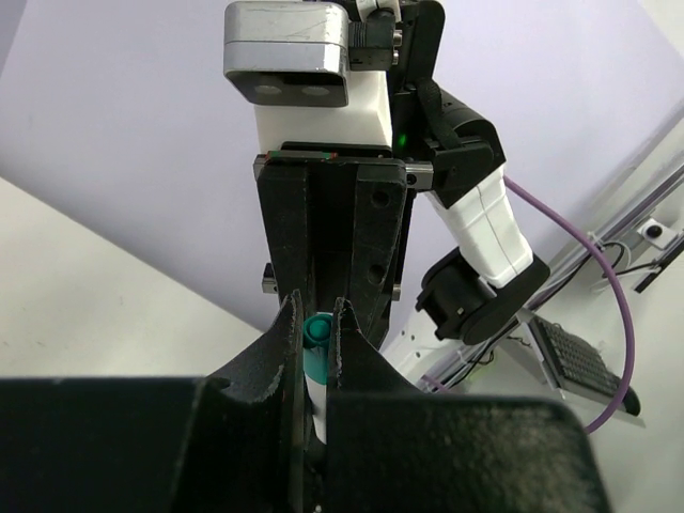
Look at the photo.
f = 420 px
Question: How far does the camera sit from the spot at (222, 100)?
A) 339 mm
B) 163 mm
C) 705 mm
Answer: C

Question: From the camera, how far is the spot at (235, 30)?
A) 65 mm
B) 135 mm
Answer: B

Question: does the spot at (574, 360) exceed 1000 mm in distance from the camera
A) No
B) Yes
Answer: A

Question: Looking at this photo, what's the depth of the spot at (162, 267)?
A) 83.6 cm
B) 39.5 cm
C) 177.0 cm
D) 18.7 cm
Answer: A

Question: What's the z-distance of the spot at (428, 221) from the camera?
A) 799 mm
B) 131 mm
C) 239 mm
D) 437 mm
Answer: A

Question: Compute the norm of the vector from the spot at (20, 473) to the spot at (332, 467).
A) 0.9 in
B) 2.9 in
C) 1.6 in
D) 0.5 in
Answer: A

